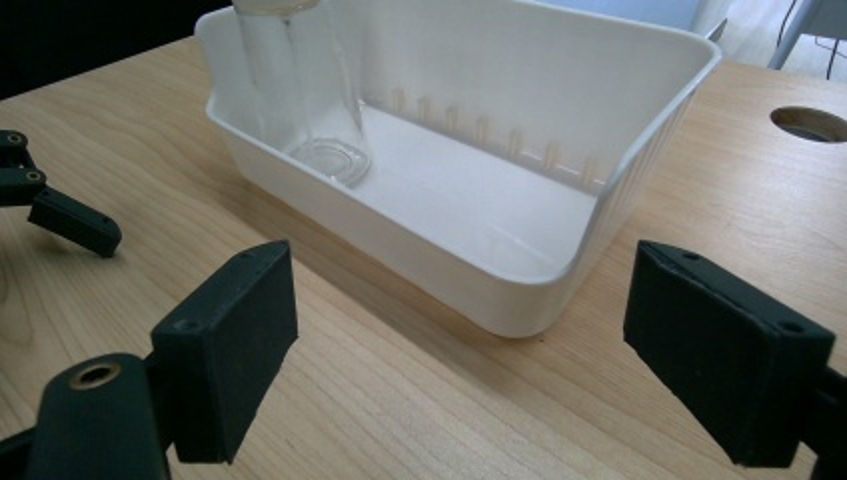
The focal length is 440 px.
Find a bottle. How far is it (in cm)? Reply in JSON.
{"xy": [306, 101], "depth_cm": 22.8}
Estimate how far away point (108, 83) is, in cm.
39.3
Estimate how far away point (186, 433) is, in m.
0.067
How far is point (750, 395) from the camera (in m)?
0.066
